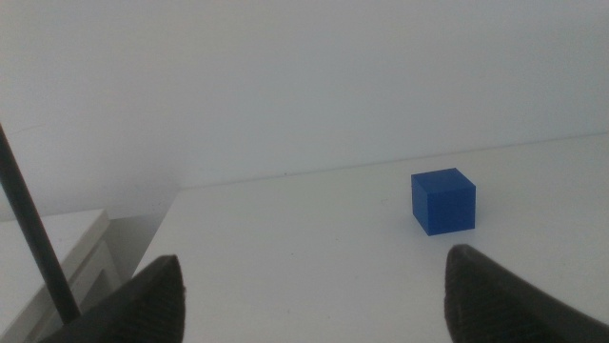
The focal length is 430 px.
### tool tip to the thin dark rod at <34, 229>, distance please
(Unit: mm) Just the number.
358

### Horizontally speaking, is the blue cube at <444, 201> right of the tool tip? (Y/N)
Y

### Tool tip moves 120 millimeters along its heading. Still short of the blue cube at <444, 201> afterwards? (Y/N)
Y

